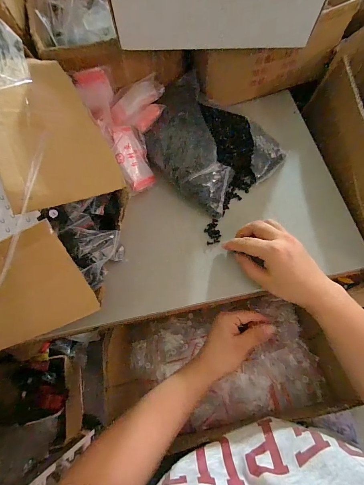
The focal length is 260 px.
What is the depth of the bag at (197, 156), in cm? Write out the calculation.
Opposite edges: (165, 87), (271, 175)
Physical size: about 21.5 cm
Size in the image = sqrt((271 - 165)^2 + (175 - 87)^2) = 138 px
Distance from the camera = focal length * physical size / size in the image = 260 * 21.5 / 138 = 40.5 cm
